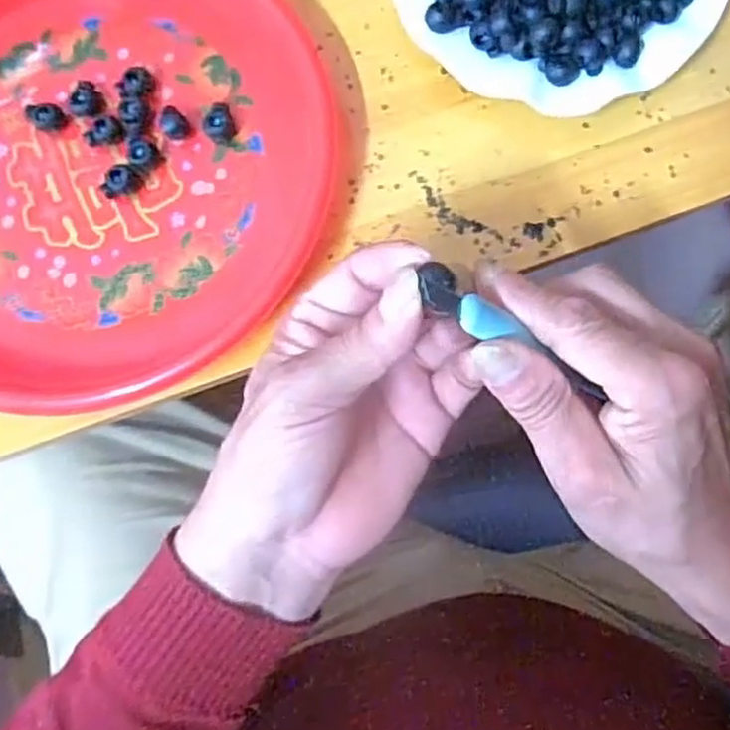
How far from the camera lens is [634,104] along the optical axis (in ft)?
1.187

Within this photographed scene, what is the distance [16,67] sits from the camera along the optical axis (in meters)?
0.425

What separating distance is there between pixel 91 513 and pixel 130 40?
10.21 inches

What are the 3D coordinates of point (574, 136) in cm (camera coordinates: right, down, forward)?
(11.6, -12.4, 36.9)

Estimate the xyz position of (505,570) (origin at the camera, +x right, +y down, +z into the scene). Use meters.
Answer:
(0.089, 0.123, 0.435)

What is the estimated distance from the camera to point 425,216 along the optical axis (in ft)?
1.234

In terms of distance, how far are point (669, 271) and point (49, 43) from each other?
73.0cm

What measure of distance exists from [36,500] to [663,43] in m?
0.409

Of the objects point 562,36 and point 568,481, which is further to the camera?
point 562,36

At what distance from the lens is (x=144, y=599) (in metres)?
0.302

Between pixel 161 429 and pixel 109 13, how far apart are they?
0.774 ft

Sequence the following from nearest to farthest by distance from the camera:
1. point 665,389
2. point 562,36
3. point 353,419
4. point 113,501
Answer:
1. point 665,389
2. point 353,419
3. point 562,36
4. point 113,501

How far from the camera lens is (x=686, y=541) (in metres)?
0.246

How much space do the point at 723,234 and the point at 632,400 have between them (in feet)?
2.308

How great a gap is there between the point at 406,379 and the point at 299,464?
0.194ft

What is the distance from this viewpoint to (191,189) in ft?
1.303

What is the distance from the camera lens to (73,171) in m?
0.410

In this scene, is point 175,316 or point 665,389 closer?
point 665,389

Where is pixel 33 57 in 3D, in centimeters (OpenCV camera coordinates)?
(-17.7, -17.2, 42.5)

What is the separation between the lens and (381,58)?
394mm

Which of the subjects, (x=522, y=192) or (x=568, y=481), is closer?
(x=568, y=481)

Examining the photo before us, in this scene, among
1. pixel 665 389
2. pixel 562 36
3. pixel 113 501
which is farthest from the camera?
pixel 113 501

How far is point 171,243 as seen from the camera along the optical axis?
39.6 centimetres
